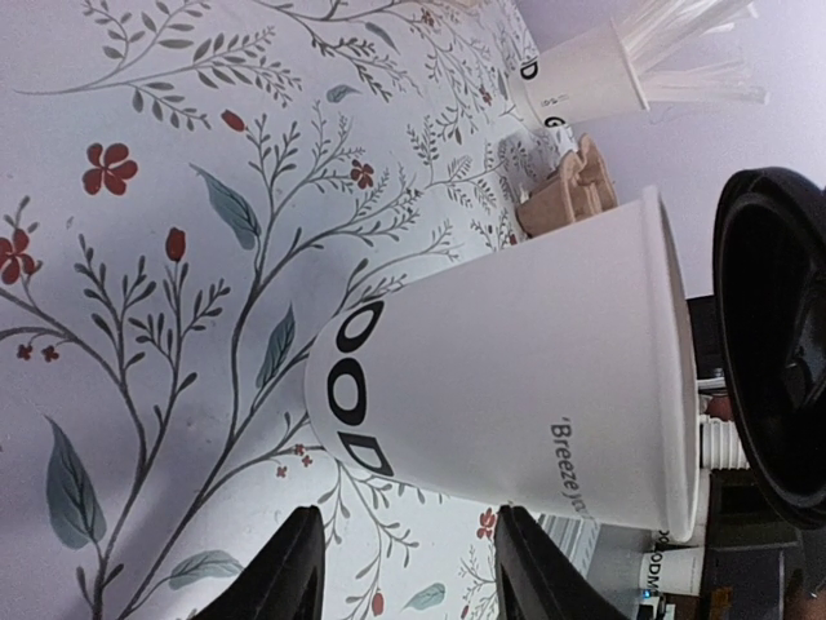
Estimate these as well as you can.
Per the wrist feed, pointing the jaws at the cup @ (523,377) needs a move up.
Along the gripper's pointing direction, the cup @ (523,377) lies ahead of the fingertips by 0.006 m.
To grasp the cup @ (523,377), the jaws have to slide right.
